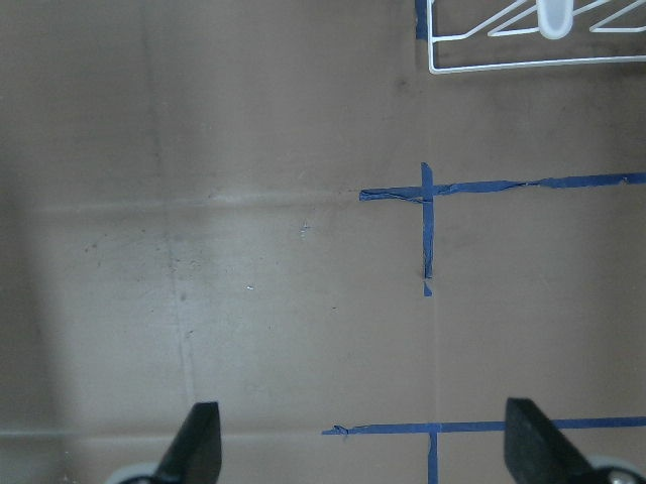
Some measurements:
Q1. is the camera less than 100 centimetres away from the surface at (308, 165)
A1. yes

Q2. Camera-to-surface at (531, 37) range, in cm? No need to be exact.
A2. roughly 41 centimetres

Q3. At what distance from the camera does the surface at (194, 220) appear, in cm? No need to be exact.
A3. roughly 46 centimetres

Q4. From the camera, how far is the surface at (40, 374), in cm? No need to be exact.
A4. roughly 49 centimetres

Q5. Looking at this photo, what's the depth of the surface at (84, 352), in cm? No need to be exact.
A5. roughly 49 centimetres

